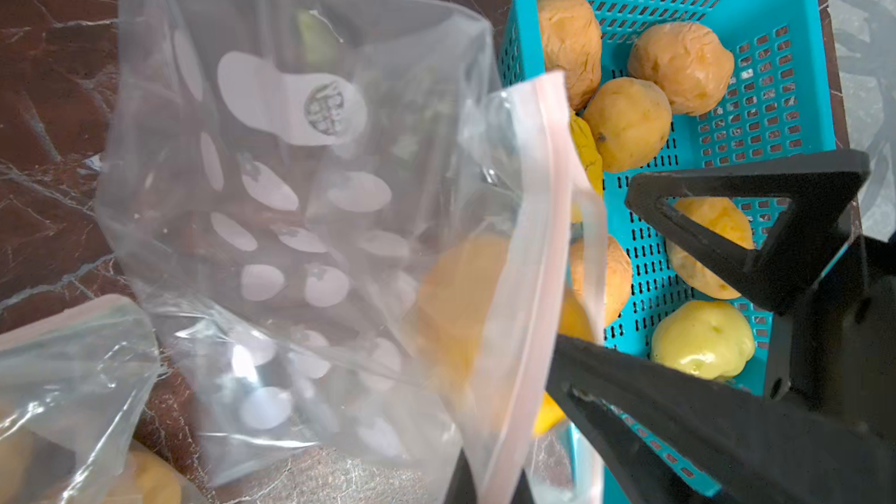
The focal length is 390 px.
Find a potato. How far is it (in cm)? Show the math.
Location: (678, 56)
Opposite edges: (646, 30), (722, 98)
Apparent size = sqrt((722 - 646)^2 + (98 - 30)^2) = 102 px
Physical size: about 8.5 cm
Depth = focal length * physical size / apparent size = 390 * 8.5 / 102 = 32.5 cm
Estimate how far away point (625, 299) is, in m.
0.285
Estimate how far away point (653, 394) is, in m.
0.088
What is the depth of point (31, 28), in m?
0.206
